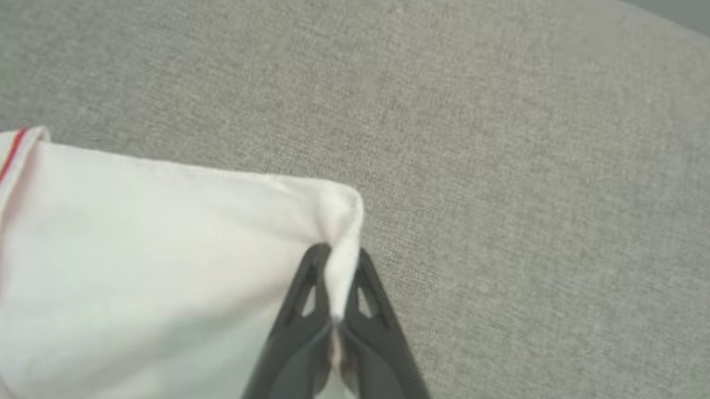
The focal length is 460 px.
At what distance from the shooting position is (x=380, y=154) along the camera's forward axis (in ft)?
0.61

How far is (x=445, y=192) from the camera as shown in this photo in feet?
0.61

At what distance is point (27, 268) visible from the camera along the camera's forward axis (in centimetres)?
13.7

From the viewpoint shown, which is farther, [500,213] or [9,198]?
[500,213]

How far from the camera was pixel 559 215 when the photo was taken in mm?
193

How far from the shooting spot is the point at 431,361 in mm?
164

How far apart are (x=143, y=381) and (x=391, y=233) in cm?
10.0

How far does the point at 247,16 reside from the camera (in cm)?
19.9

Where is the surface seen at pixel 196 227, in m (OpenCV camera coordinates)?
(-0.051, 0.009, 0.143)

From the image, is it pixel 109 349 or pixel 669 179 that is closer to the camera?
pixel 109 349

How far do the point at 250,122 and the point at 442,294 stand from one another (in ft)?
0.33

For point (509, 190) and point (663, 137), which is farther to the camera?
point (663, 137)

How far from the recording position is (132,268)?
5.54 inches

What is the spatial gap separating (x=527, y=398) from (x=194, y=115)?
0.17 meters

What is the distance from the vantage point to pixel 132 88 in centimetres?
17.7

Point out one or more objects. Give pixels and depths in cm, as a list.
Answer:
- sleeve [144, 300]: 13.9 cm

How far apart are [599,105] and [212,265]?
185mm

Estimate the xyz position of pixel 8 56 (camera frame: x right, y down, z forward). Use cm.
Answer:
(-14.0, -5.8, 17.2)
